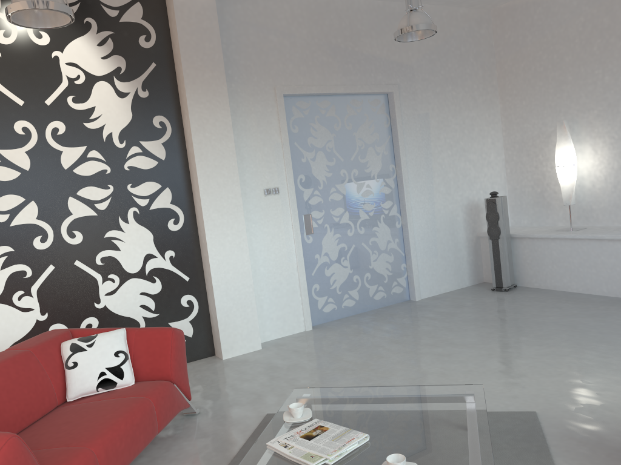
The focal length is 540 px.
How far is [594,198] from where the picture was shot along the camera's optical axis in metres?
6.17

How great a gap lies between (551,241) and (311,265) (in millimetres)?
2726

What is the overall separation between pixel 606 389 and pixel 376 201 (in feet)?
10.9

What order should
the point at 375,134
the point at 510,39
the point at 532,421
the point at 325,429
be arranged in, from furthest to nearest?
the point at 510,39, the point at 375,134, the point at 532,421, the point at 325,429

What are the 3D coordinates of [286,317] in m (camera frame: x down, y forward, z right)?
(0.88, 5.55, -0.25)

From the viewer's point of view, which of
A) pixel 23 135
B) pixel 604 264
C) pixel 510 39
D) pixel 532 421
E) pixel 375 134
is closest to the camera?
pixel 532 421

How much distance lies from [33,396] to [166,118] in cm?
273

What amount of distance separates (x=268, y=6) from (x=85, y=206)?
2677 millimetres

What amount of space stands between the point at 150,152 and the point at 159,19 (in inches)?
48.0

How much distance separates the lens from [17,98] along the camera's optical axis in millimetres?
4321

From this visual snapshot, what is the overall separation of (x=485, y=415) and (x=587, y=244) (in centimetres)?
380

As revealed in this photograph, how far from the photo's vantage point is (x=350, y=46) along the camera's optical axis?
5922 mm

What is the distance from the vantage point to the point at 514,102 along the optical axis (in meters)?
6.90

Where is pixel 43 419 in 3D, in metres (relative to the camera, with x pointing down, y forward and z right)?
(1.07, 3.07, -1.52)

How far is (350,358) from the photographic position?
459 centimetres

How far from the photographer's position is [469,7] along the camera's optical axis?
22.3 ft

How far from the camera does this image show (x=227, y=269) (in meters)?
5.02

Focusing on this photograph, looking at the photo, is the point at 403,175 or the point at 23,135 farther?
the point at 403,175

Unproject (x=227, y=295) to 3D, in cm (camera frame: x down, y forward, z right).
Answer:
(59, 501, -78)

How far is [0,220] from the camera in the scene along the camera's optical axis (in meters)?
4.27

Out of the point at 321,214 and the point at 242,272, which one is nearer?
the point at 242,272

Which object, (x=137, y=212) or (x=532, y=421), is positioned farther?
(x=137, y=212)

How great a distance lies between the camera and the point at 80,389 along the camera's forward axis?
3264 mm
